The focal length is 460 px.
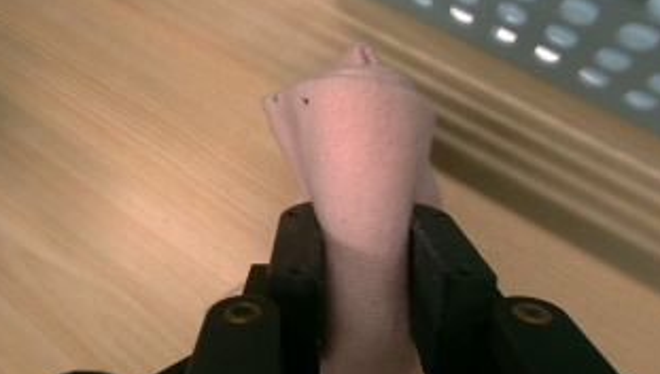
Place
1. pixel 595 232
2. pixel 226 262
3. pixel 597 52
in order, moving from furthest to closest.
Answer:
pixel 226 262, pixel 595 232, pixel 597 52

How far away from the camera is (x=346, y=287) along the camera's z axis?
89 millimetres

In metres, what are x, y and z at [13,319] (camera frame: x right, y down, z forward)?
(-0.143, 0.060, 0.201)

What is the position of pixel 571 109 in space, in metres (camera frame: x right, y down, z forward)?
(0.086, -0.027, 0.167)

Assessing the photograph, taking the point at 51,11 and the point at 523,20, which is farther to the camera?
the point at 51,11

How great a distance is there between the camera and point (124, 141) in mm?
200

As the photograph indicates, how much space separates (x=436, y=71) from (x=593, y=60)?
2.19 inches

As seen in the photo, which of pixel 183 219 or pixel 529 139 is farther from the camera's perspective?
pixel 183 219

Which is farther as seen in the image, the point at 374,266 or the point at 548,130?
the point at 548,130

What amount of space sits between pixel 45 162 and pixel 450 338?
0.202m

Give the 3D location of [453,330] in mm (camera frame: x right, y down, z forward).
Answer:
(20, 23, 74)

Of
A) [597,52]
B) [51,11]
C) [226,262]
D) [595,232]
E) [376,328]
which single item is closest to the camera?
[376,328]

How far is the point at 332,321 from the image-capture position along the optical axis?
0.292 feet

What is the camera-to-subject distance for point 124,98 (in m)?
0.202

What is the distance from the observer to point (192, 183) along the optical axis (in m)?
0.192

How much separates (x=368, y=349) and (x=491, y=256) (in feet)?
0.307

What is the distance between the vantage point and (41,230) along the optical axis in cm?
20.3

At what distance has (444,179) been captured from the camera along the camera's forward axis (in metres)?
0.172

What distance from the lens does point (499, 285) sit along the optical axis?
0.540ft

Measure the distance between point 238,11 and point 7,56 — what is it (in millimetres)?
117

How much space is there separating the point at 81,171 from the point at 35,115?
0.037 metres

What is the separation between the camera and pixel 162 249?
19.1 centimetres

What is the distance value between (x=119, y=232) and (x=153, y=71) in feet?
0.234
